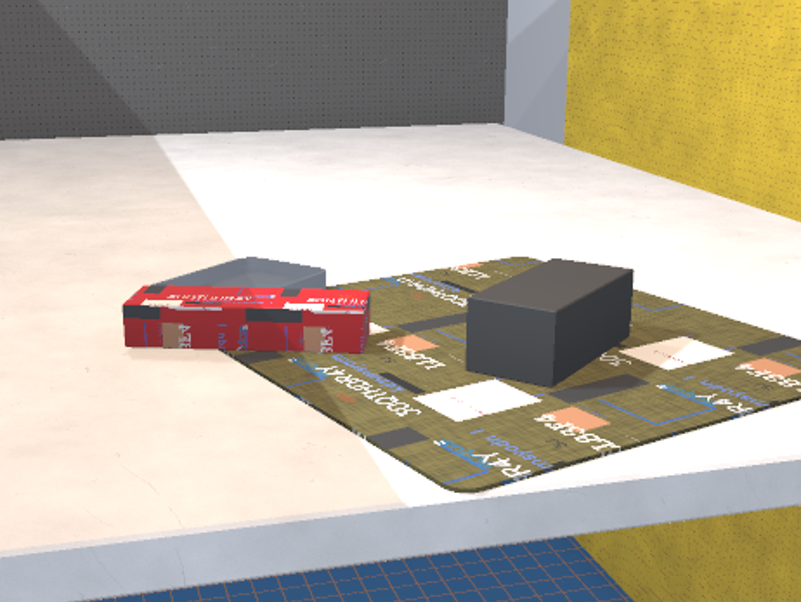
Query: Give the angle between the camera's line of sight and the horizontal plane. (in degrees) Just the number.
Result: 16
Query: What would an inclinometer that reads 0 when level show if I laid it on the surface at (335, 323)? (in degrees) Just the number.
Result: 90
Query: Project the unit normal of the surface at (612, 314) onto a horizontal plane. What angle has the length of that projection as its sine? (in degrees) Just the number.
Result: 90
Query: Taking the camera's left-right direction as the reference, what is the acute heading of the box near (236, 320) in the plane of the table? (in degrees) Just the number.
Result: 4
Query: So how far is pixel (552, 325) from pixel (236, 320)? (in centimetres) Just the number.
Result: 19.1
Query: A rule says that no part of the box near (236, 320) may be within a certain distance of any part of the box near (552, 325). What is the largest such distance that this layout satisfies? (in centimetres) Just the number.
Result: 6.6
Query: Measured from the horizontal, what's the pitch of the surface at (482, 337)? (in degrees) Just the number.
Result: 90
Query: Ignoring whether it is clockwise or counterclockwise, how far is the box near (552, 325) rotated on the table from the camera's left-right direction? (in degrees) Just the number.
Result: 58
